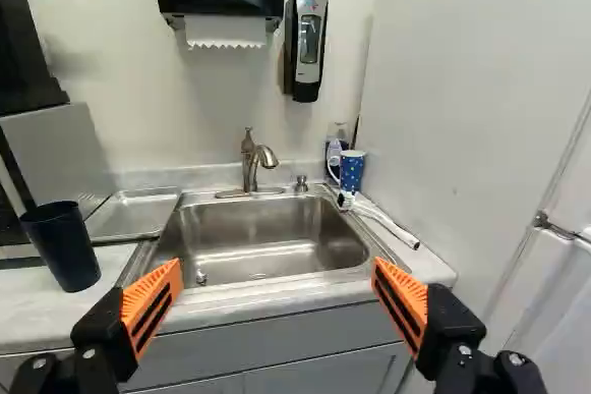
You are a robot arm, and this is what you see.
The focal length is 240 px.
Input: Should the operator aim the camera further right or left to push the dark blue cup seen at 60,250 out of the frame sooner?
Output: right
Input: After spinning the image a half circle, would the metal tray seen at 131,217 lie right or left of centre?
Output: right
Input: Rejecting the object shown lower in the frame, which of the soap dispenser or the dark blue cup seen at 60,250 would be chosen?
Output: the soap dispenser
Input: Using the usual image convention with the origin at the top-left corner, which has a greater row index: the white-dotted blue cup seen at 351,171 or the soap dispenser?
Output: the white-dotted blue cup
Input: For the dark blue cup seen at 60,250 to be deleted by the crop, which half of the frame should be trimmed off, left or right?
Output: left
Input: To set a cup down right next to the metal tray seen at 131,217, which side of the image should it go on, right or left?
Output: left
